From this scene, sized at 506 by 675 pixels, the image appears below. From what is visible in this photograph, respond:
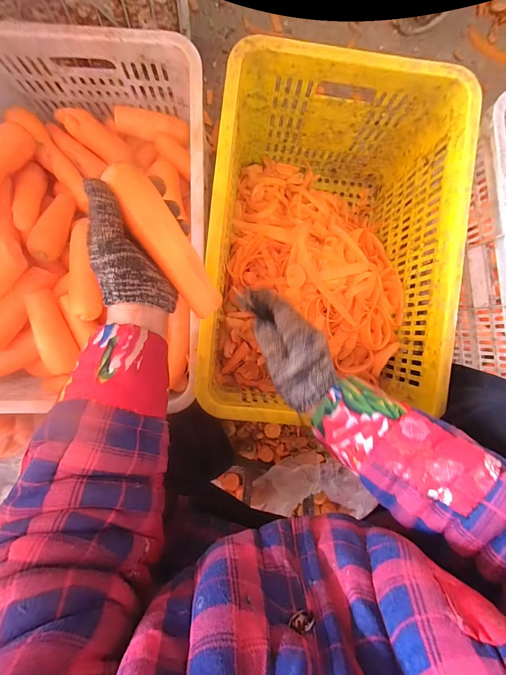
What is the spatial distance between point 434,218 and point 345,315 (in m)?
0.21

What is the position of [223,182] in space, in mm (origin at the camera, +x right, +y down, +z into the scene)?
(-41, -214, 423)

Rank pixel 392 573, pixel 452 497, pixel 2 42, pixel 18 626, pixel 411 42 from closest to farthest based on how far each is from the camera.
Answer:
pixel 18 626 < pixel 392 573 < pixel 452 497 < pixel 2 42 < pixel 411 42

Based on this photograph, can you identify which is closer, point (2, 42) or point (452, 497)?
point (452, 497)

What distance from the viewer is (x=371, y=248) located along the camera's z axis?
0.63 meters

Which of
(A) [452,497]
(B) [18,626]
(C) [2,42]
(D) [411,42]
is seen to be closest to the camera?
(B) [18,626]

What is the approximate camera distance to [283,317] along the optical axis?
12.35 inches

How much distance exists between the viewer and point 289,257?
553 mm

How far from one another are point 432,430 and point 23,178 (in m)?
0.65

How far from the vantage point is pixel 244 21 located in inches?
28.03

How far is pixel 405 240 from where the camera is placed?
57.3cm

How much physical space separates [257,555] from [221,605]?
5.7cm

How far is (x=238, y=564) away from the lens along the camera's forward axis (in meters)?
0.20

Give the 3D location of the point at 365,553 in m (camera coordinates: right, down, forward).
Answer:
(0.081, 0.155, 0.218)

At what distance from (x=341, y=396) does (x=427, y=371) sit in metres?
0.24

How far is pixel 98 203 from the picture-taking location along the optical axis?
0.828 ft

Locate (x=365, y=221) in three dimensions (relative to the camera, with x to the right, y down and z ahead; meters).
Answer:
(0.264, -0.273, 0.716)

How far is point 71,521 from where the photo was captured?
21.5cm

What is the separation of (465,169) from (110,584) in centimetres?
61.1

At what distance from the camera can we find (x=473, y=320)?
565 millimetres

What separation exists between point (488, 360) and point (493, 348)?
2.7cm

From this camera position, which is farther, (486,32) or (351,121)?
(486,32)

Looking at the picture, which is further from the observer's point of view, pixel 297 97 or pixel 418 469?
pixel 297 97
